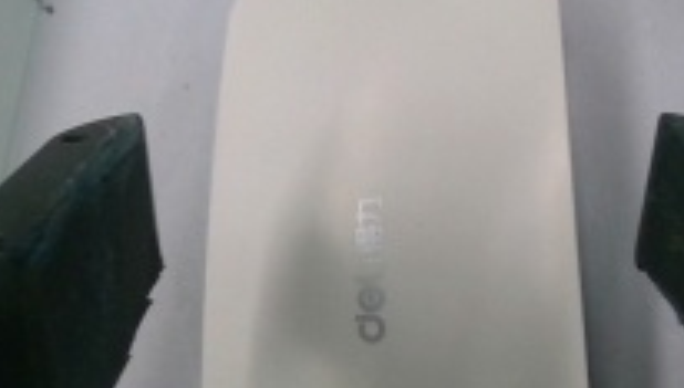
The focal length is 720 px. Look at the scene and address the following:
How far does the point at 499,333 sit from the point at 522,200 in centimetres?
2.2

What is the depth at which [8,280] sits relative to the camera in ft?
0.23

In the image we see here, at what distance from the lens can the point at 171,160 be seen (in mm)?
170

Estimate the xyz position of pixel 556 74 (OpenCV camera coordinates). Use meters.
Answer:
(0.036, -0.020, 0.121)

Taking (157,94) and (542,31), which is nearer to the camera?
(542,31)

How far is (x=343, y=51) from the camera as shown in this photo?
0.14 metres

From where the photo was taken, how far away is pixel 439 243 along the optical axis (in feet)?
0.39

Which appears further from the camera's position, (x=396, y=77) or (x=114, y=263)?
(x=396, y=77)

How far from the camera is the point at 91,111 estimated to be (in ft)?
0.59

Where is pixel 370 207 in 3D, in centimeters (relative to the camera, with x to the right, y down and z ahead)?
(0.5, 0.2, 12.6)

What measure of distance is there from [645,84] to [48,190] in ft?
0.36

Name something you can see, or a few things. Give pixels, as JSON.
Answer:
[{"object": "white eraser", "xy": [396, 310]}]

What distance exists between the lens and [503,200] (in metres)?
0.12

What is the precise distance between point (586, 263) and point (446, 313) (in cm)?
3.4

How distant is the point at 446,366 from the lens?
0.11m

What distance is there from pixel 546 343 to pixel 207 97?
3.88 inches

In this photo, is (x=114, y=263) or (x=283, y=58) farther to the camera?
(x=283, y=58)

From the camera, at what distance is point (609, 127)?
13.9 centimetres
